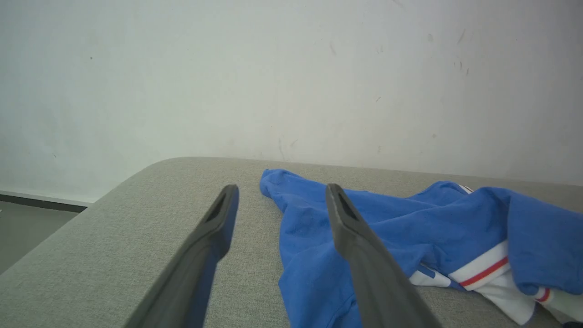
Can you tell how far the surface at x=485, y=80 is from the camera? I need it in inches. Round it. 19 inches
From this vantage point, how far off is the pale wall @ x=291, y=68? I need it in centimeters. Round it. 53 centimeters
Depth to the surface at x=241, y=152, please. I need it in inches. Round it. 26 inches
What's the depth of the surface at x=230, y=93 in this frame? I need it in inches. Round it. 23 inches
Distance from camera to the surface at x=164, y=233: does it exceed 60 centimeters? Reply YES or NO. NO
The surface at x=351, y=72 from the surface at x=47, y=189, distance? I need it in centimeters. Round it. 123 centimeters
